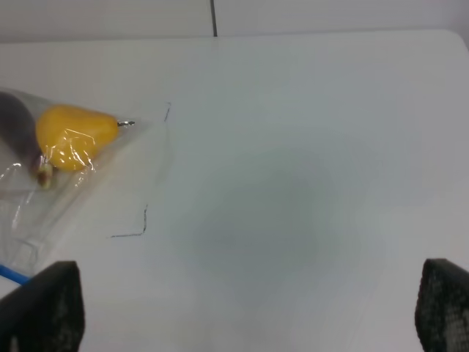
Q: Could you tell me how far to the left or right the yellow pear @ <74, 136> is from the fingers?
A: left: 18.1 cm
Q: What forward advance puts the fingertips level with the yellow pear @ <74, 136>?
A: about 37.9 cm
